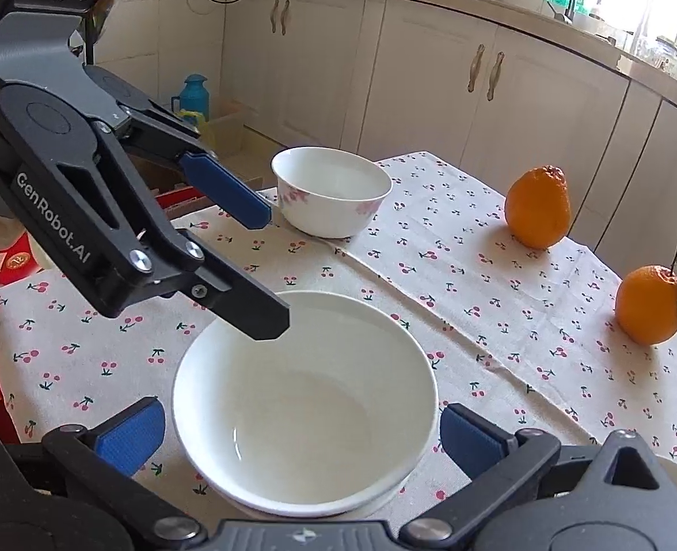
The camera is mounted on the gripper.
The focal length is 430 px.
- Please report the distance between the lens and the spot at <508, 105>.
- 3.3 feet
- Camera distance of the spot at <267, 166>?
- 5.6 feet
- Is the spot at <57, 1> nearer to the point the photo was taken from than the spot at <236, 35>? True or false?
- true
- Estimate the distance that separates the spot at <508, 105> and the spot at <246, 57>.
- 3.7 feet
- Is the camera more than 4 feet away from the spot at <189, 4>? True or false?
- true
